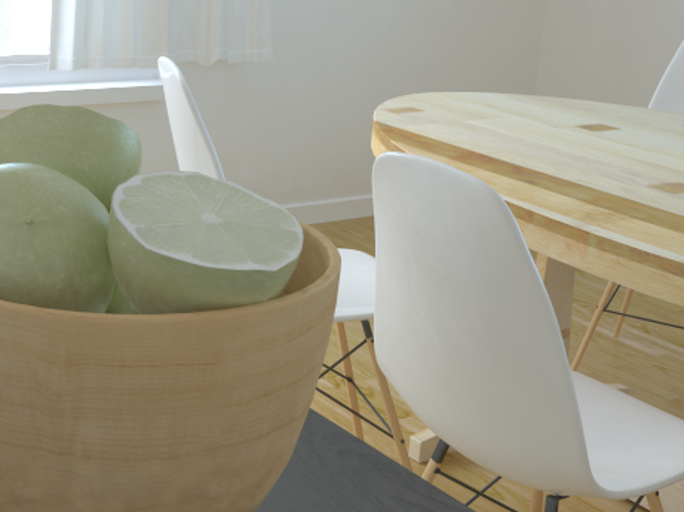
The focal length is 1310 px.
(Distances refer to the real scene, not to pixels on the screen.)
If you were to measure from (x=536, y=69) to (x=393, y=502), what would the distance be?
4.67 meters

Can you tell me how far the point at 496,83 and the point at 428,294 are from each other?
342 cm

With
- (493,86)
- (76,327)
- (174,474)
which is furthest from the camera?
(493,86)

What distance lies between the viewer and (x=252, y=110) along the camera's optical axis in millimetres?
4435

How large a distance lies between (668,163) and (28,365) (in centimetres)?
227

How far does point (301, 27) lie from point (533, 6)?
1113 millimetres

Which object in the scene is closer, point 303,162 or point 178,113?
point 178,113

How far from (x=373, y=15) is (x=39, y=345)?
13.9 feet

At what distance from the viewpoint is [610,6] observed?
16.1ft

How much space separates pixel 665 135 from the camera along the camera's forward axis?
2.93m

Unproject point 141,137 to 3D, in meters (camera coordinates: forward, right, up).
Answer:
(4.20, -0.65, 0.38)

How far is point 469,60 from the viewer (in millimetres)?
4988

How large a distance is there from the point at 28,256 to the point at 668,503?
7.84 feet

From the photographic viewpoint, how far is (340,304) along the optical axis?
98.9 inches

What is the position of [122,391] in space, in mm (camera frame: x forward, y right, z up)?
(529, -88, -54)

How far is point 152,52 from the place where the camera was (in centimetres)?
398

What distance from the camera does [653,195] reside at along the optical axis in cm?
238

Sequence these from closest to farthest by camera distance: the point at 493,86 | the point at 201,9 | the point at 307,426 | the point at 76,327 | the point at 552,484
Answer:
1. the point at 76,327
2. the point at 307,426
3. the point at 552,484
4. the point at 201,9
5. the point at 493,86

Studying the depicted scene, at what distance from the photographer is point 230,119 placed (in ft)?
14.4

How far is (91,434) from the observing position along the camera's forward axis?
1.76ft

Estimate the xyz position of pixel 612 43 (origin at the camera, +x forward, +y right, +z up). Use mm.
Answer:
(4919, 1002, 792)

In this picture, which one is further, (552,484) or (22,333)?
(552,484)

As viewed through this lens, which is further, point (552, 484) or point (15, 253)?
point (552, 484)
